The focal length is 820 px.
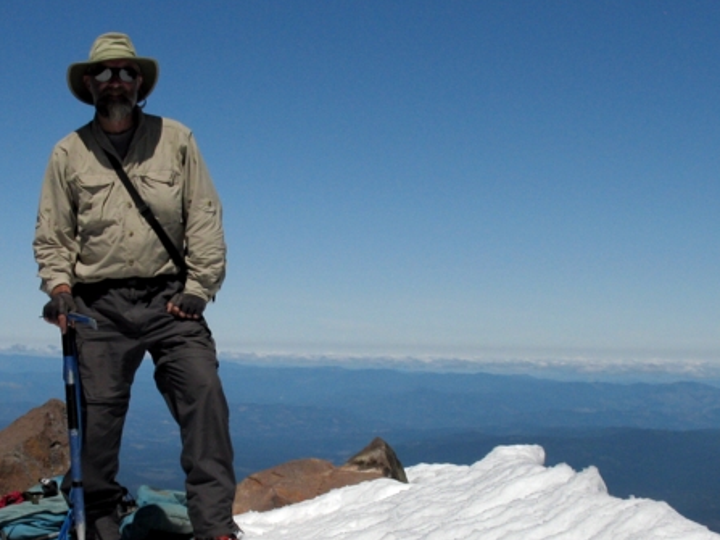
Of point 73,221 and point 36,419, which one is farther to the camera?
point 36,419

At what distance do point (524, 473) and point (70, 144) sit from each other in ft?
16.8

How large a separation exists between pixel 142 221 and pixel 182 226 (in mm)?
389

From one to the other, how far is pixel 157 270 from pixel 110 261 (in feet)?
1.35

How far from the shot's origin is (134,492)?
908cm

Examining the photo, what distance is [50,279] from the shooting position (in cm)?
701

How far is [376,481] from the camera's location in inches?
380

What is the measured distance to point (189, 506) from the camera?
6.95 meters

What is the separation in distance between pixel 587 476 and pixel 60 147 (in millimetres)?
5475

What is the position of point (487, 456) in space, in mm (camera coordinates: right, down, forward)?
(1691, 2543, 11031)

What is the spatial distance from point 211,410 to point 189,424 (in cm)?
26

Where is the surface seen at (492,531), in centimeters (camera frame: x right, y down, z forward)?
(99, 200, 620)

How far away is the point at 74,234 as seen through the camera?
7300mm

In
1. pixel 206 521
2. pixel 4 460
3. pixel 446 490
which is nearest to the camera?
pixel 206 521

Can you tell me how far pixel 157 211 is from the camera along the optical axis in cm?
717

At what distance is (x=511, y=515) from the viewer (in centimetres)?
648

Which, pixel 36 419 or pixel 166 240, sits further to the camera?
pixel 36 419

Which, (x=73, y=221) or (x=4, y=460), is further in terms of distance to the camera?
(x=4, y=460)

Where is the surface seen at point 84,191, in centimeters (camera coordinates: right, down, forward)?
(-245, -69, 712)

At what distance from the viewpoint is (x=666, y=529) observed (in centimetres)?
495

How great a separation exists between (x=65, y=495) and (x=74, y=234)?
9.86 ft

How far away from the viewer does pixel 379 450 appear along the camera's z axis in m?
13.9

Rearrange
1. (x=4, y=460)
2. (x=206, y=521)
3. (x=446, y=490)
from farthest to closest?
(x=4, y=460)
(x=446, y=490)
(x=206, y=521)
